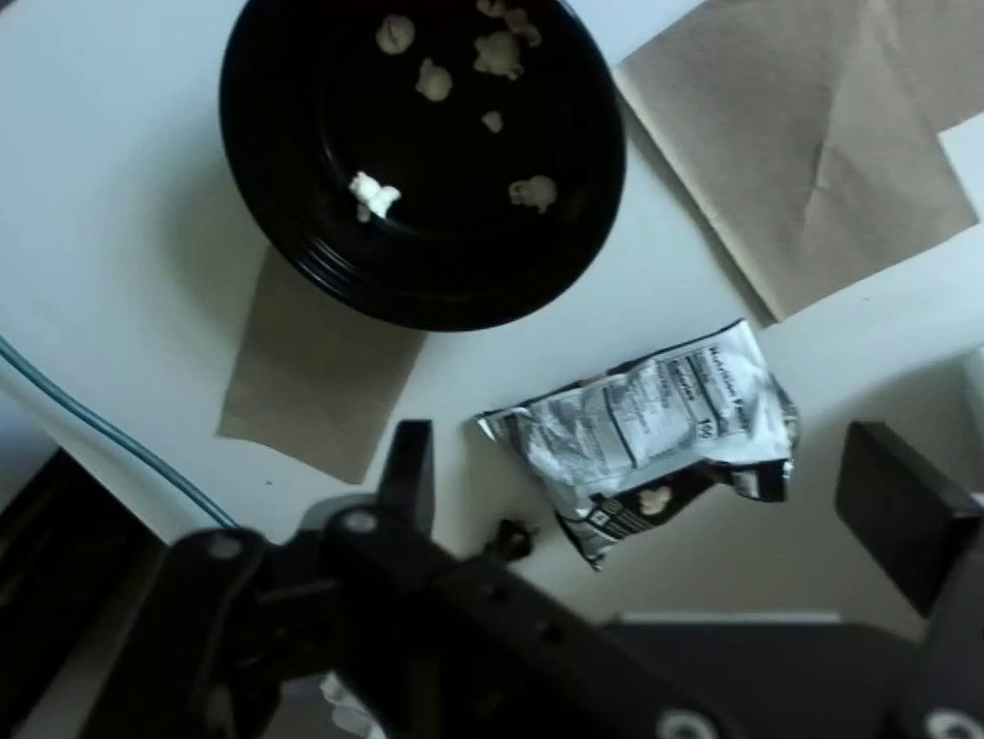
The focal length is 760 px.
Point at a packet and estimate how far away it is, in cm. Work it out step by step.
Pixel: (654, 418)
Endpoints: (542, 489), (789, 398)
Size in the image = sqrt((789 - 542)^2 + (489 - 398)^2) = 263 px
Physical size: about 15.0 cm
Depth = focal length * physical size / size in the image = 760 * 15.0 / 263 = 43.3 cm
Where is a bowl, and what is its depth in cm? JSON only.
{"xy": [437, 155], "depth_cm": 38.6}
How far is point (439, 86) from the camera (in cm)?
35.6
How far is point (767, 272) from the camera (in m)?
0.401
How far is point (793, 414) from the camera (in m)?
0.413
